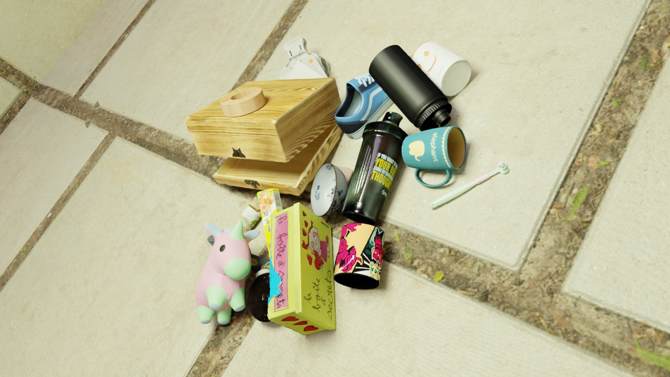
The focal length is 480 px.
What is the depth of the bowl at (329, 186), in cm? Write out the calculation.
Edges: (333, 164), (320, 216)
True size across the view ≈ 11.0 cm
Apparent size = √((333 - 320)² + (216 - 164)²) = 54 px
Distance = focal length · true size / apparent size = 480 · 11.0 / 54 = 97.8 cm
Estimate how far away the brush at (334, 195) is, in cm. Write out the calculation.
Edges: (339, 166), (325, 220)
True size across the view ≈ 12.0 cm
Apparent size = √((339 - 325)² + (220 - 166)²) = 56 px
Distance = focal length · true size / apparent size = 480 · 12.0 / 56 = 102.9 cm
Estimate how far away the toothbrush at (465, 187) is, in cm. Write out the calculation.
Edges: (430, 204), (507, 166)
True size across the view ≈ 15.8 cm
Apparent size = √((507 - 430)² + (204 - 166)²) = 86 px
Distance = focal length · true size / apparent size = 480 · 15.8 / 86 = 88.2 cm
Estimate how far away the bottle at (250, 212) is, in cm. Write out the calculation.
Edges: (255, 194), (244, 230)
True size across the view ≈ 8.7 cm
Apparent size = √((255 - 244)² + (230 - 194)²) = 38 px
Distance = focal length · true size / apparent size = 480 · 8.7 / 38 = 109.9 cm
